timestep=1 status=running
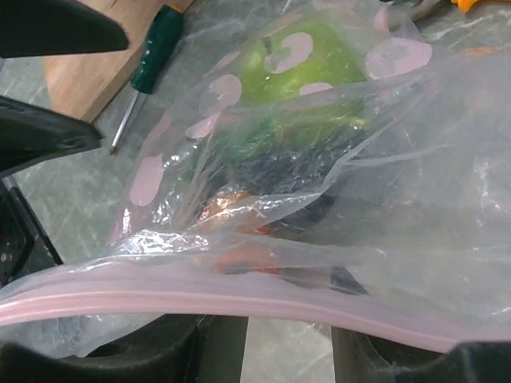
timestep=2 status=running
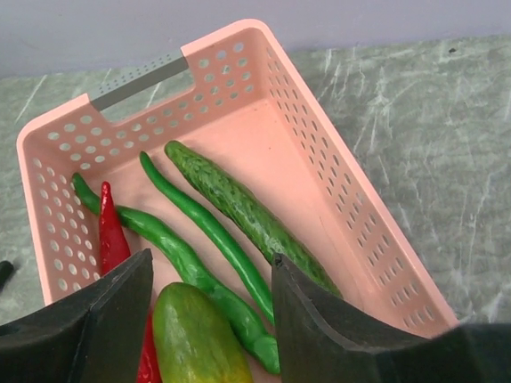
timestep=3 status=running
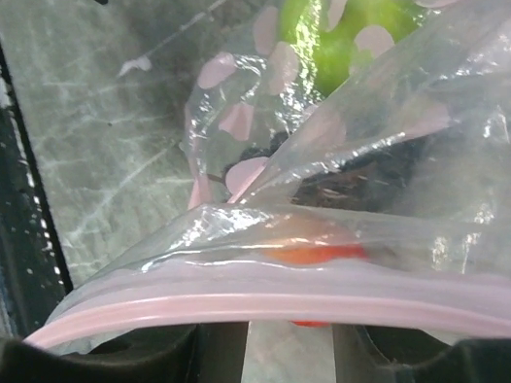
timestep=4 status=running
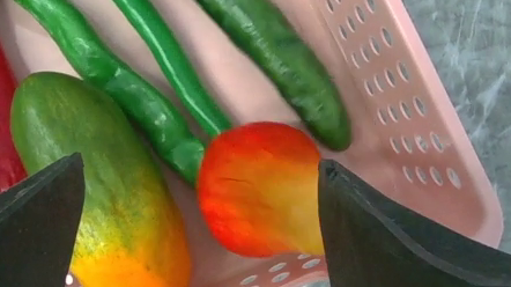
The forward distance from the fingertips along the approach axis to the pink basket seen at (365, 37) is 8 centimeters.
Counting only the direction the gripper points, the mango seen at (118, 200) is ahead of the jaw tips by 2 centimeters.
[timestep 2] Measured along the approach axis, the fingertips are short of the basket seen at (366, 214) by 7 centimeters.
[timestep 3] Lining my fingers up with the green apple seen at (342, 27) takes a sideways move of 2 centimeters right.
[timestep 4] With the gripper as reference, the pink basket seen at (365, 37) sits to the right.
